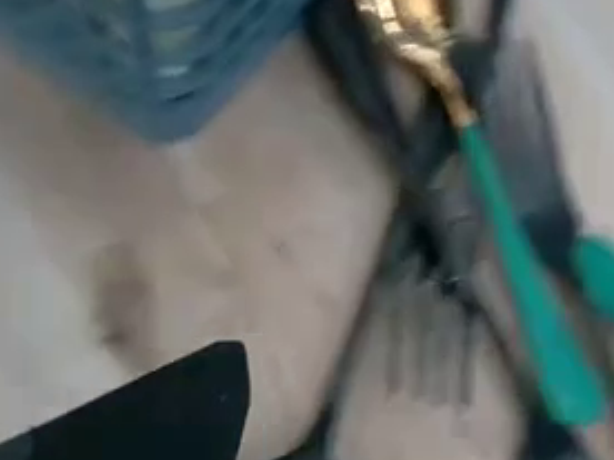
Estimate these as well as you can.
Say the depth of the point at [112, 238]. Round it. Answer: Maybe 20 cm.
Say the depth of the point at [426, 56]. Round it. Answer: Maybe 22 cm.
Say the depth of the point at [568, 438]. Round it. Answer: Maybe 20 cm.
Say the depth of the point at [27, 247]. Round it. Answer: Maybe 20 cm.
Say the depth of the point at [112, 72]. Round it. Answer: Maybe 18 cm.
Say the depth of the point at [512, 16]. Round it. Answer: Maybe 24 cm.
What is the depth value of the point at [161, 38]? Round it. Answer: The depth is 16 cm.
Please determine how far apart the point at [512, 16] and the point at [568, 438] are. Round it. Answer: Roughly 14 cm.
